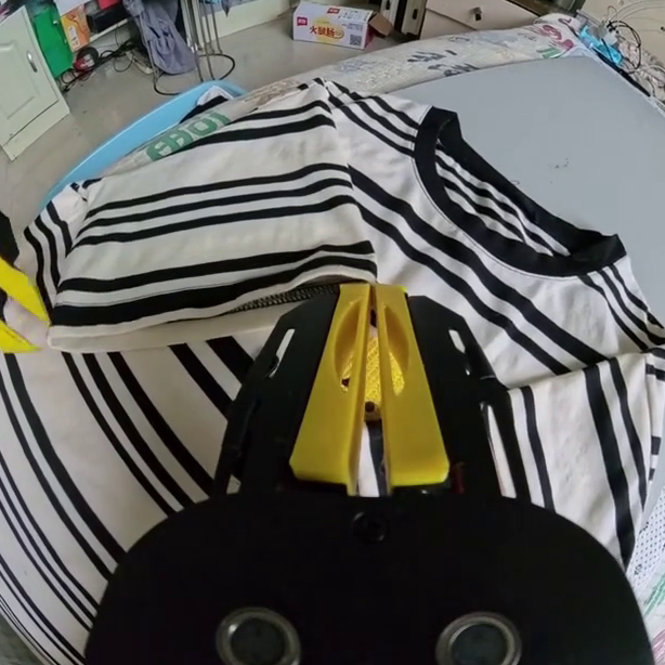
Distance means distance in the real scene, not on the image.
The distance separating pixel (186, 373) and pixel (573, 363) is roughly 28.7 centimeters.
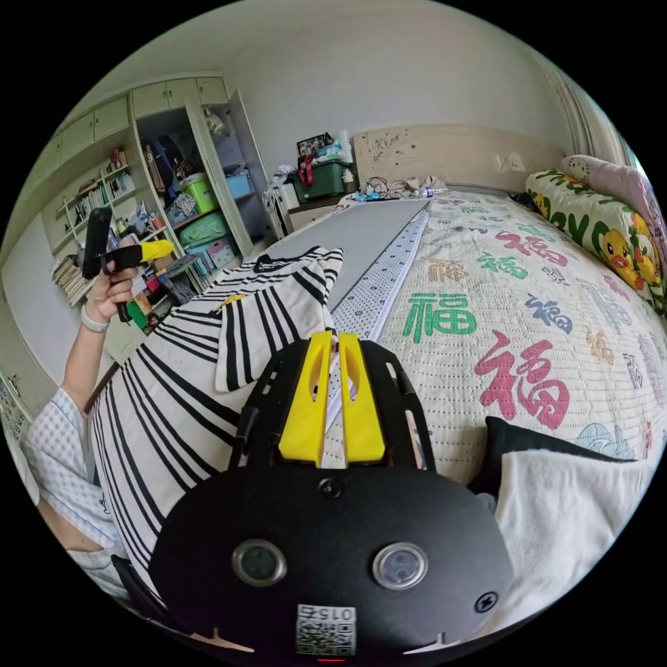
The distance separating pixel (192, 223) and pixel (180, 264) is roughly 93.9 centimeters.
